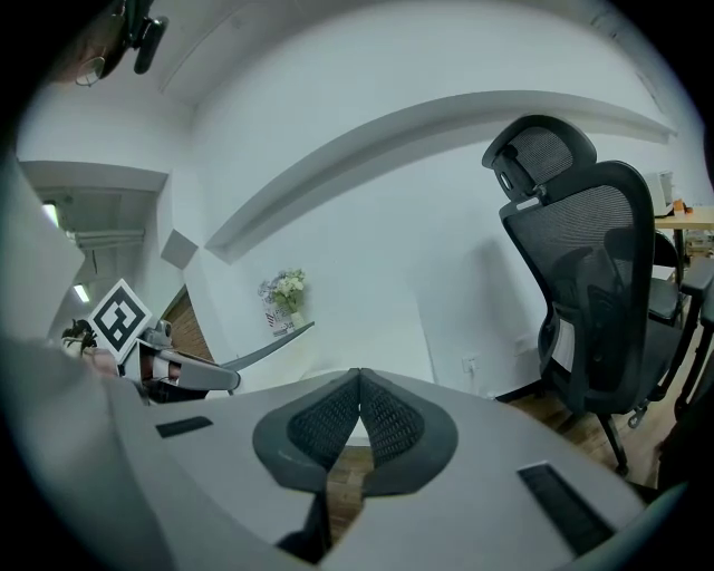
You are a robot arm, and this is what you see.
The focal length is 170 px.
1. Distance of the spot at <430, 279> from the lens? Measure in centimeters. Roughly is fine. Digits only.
67
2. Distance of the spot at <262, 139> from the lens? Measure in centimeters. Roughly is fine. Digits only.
61
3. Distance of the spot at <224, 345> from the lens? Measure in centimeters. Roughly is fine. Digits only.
87
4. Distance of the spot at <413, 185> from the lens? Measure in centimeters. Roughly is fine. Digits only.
63
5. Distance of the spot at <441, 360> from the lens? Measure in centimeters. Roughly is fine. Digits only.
71
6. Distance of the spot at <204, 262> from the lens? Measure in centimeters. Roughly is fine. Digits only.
83
